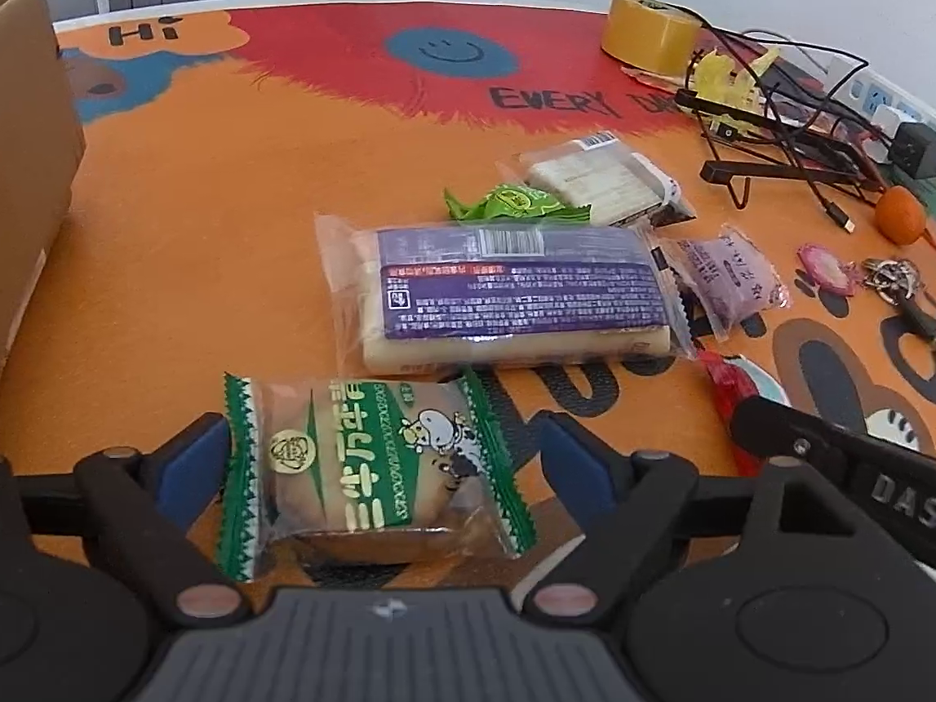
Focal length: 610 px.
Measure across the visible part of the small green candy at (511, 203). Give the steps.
Real size ≈ 5.0 cm
Edge pixels: (445, 203), (567, 203)
Size in pixels = 567 − 445 = 122 px
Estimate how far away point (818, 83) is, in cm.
56.3
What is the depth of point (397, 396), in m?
0.15
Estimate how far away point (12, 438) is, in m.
0.16
